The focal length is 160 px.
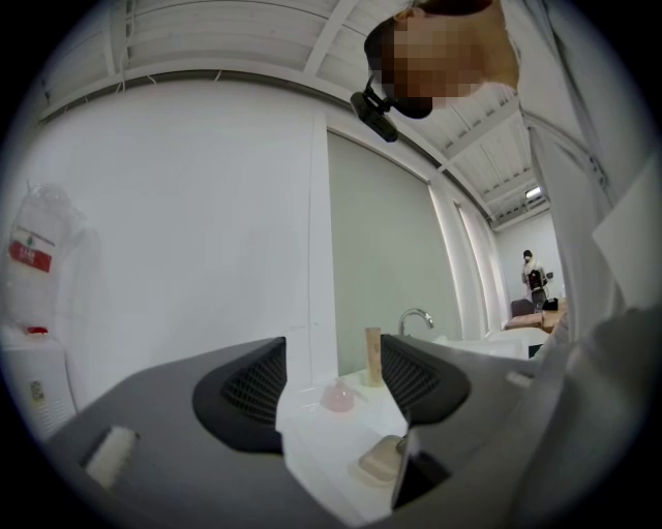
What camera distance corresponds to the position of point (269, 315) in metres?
0.430

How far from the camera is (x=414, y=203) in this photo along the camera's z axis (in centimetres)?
141.1

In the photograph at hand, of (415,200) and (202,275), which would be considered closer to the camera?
(202,275)

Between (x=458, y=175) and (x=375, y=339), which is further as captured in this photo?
(x=458, y=175)

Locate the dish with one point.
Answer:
(381, 461)

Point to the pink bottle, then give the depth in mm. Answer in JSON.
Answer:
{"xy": [337, 396], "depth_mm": 351}

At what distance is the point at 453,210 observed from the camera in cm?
151.9

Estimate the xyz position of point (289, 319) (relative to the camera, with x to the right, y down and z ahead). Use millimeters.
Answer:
(-134, 172, 452)

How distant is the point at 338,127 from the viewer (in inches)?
44.48

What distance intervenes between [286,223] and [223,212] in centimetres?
22.0

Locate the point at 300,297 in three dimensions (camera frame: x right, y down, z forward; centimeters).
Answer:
(-10.4, 10.8, 49.0)

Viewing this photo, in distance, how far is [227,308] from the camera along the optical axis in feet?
1.251

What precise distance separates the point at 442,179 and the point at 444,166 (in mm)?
182

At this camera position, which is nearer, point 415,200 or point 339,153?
point 339,153

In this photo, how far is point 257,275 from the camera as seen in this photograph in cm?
44.7

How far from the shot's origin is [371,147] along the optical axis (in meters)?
1.316

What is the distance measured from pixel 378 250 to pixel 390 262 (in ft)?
0.404

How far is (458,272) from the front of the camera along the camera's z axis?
139.1cm

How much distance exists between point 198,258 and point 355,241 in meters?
0.750
